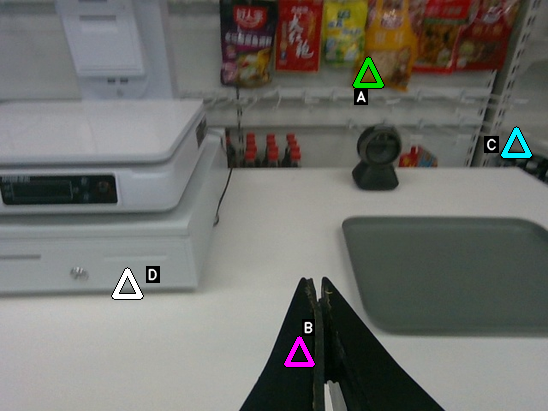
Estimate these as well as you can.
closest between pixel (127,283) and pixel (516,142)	pixel (127,283)
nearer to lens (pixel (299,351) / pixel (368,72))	pixel (299,351)
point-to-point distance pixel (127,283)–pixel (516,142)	129.4 centimetres
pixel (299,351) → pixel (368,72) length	120.1 centimetres
